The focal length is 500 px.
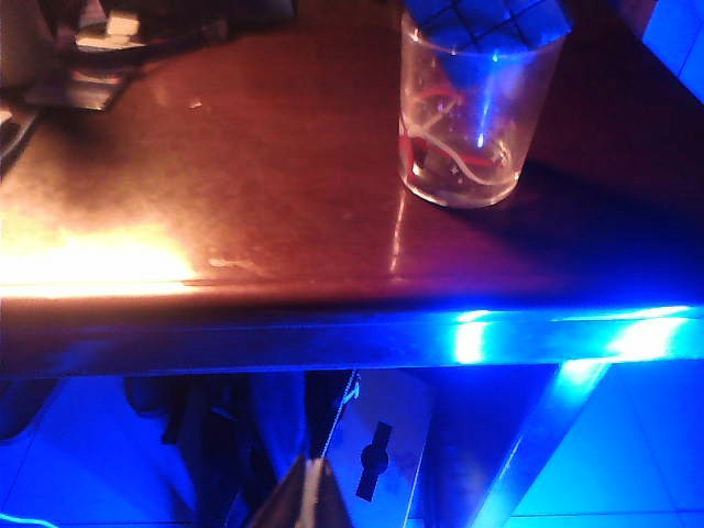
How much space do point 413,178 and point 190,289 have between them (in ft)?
0.45

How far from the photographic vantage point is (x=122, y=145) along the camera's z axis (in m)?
0.33

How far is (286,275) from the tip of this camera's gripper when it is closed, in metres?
0.17

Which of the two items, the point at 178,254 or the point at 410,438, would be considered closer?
the point at 178,254

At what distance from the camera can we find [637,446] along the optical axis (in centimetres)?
102.0

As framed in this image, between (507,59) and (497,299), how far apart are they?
0.365 ft

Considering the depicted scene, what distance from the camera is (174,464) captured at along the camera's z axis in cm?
92.6

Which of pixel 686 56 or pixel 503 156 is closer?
pixel 503 156

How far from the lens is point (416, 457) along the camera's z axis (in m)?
0.78

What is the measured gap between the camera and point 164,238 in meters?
0.27

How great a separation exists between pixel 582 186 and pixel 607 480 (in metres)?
0.89

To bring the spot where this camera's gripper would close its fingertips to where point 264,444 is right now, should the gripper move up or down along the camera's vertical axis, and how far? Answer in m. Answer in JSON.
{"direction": "down", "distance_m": 0.192}

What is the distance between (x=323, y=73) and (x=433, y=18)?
19.5 cm

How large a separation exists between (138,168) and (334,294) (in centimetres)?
16.2

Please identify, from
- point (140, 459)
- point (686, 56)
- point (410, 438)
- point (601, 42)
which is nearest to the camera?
point (601, 42)

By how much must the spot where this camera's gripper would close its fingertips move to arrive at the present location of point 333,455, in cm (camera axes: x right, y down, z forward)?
(-3.3, 25.2, 66.7)

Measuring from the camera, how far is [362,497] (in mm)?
732

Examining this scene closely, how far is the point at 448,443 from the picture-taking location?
76.3 centimetres

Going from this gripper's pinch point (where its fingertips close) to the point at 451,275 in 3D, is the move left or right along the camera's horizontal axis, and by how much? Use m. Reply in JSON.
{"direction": "right", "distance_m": 0.055}

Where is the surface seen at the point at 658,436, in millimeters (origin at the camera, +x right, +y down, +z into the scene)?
(614, 353, 1036)

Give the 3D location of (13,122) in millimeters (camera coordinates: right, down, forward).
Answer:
(-237, -97, 341)

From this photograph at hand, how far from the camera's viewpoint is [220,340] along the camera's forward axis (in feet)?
0.83

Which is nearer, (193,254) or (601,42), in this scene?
(193,254)

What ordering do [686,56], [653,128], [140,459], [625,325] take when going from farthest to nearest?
[140,459] > [686,56] > [653,128] > [625,325]

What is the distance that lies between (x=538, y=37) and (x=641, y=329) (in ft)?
0.49

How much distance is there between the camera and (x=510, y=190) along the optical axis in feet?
0.98

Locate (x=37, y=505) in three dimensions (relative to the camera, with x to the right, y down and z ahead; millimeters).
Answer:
(-567, 421, 873)
